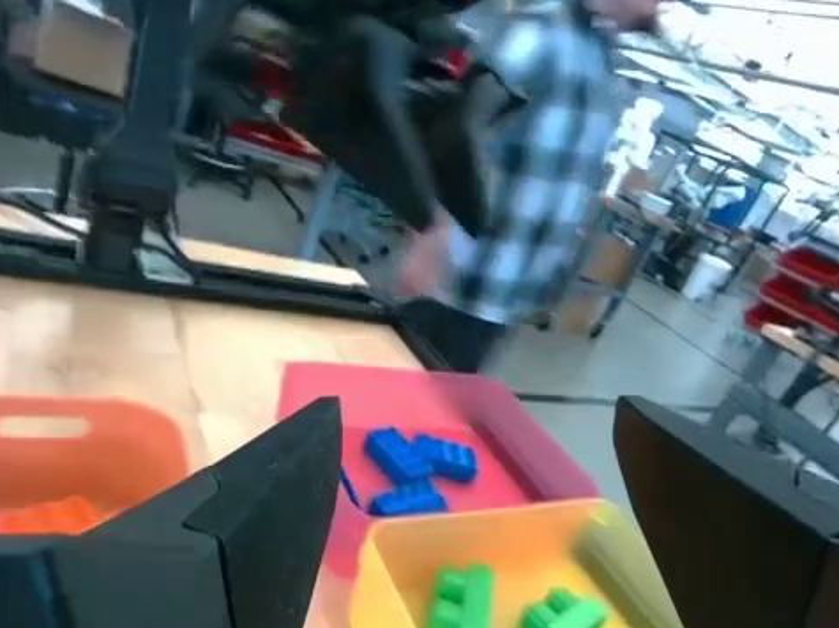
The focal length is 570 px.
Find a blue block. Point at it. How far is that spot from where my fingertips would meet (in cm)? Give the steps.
Where the fingertips would meet: at (478, 418), depth ≈ 10.9 cm
Blue block: at (449, 456), depth ≈ 54.0 cm
Ahead = object depth - fingertip depth = 54.0 - 10.9 = 43.1 cm
Right of the fingertips ≈ 1.5 cm
Down from the fingertips ≈ 10.9 cm
Distance = sqrt(ahead^2 + right^2 + down^2) = sqrt(43.1^2 + 1.5^2 + 10.9^2) = 44.5 cm
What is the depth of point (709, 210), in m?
5.144
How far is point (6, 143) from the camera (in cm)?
300.0
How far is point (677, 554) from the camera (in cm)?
8.4
